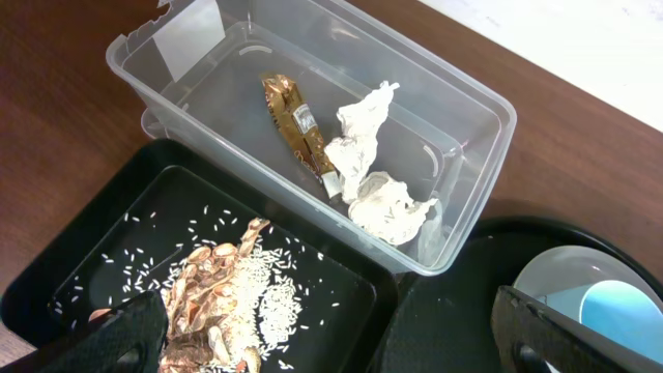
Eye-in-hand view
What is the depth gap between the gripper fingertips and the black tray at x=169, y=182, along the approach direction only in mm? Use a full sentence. The approach depth from the fingertips to the black tray at x=169, y=182 is about 232 mm.
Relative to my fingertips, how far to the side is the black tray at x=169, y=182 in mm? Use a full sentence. I need to move sideways to line up with the black tray at x=169, y=182, and the move is 162 mm left.
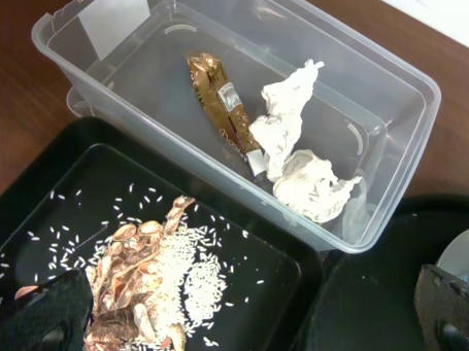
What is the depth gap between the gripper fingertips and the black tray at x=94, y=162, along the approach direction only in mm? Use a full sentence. The approach depth from the fingertips to the black tray at x=94, y=162 is about 231 mm.
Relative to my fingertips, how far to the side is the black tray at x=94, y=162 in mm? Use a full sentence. I need to move sideways to line up with the black tray at x=94, y=162, and the move is 162 mm left.
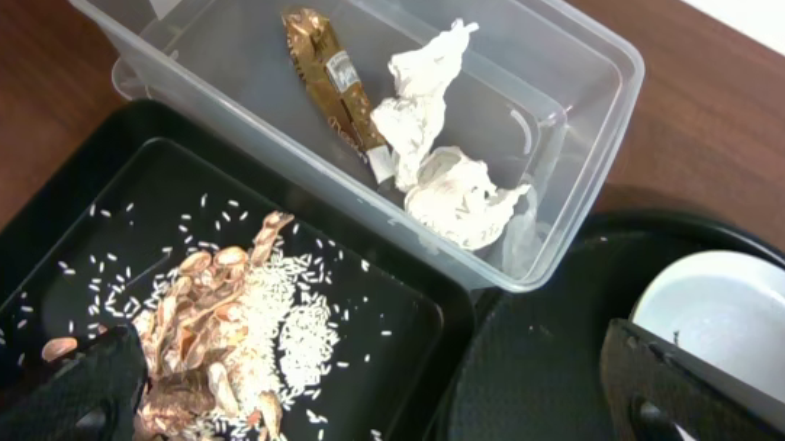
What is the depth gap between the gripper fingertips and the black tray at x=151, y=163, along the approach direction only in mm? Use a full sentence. The approach depth from the fingertips to the black tray at x=151, y=163 is about 234 mm.
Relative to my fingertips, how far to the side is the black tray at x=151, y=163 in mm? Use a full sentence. I need to move sideways to line up with the black tray at x=151, y=163, and the move is 159 mm left.
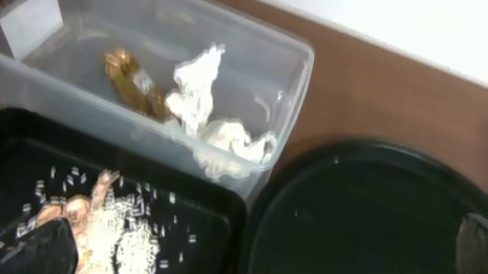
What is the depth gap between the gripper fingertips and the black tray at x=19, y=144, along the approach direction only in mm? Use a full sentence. The approach depth from the fingertips to the black tray at x=19, y=144 is about 269 mm.
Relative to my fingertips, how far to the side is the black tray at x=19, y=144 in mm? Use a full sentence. I need to move sideways to line up with the black tray at x=19, y=144, and the move is 257 mm left.
